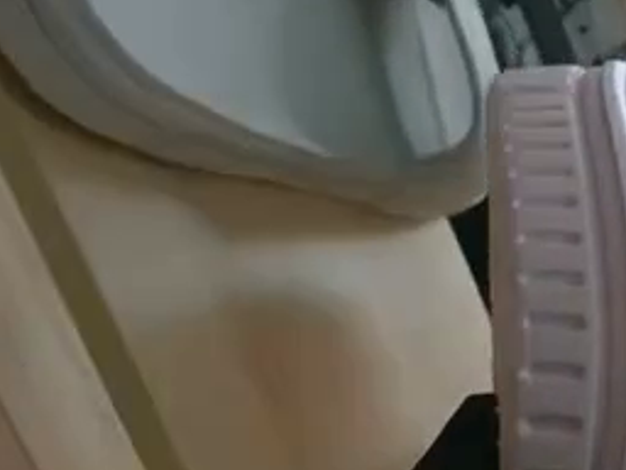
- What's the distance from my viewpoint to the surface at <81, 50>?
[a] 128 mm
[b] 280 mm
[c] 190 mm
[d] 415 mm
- [c] 190 mm
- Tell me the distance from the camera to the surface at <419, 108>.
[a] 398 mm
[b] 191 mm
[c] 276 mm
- [c] 276 mm
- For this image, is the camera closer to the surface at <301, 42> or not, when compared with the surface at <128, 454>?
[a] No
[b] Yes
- [b] Yes
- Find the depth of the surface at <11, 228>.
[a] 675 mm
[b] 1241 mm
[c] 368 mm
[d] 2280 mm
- [c] 368 mm
